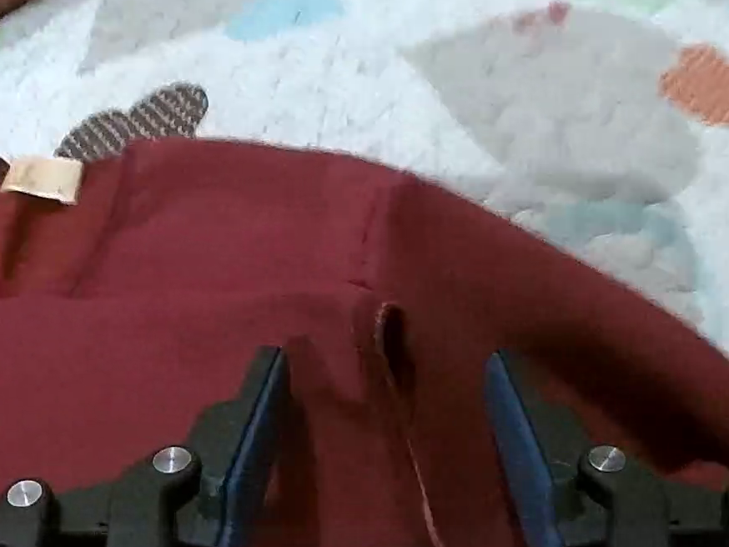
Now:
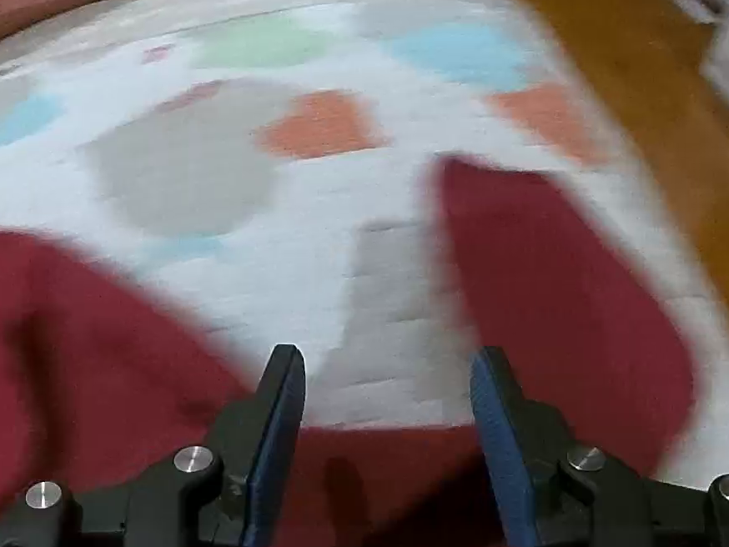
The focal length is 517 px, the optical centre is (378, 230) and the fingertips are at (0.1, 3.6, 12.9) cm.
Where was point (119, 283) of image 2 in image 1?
[563, 252]
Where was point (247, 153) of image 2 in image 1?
[645, 103]
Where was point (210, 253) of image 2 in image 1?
[650, 226]
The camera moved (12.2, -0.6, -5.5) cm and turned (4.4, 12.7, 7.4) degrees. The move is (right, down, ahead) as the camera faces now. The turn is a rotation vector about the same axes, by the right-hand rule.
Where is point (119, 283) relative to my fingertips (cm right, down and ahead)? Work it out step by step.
Match in image 1: (563, 252)
Lens distortion: too large to triangulate
Estimated depth ≈ 18.5 cm
Right of the camera ≈ -10.2 cm
Down from the camera ≈ 2.1 cm
From the fingertips = (right, down, depth) - fingertips = (-10.2, 2.1, 18.5) - (0.1, 3.6, 12.9) = (-10.3, -1.5, 5.6) cm
Between the fingers? no
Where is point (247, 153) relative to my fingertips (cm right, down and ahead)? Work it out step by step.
Match in image 1: (645, 103)
Lens distortion: too large to triangulate
Estimated depth ≈ 25.3 cm
Right of the camera ≈ -6.6 cm
Down from the camera ≈ -3.9 cm
From the fingertips = (right, down, depth) - fingertips = (-6.6, -3.9, 25.3) - (0.1, 3.6, 12.9) = (-6.7, -7.5, 12.4) cm
Between the fingers? no
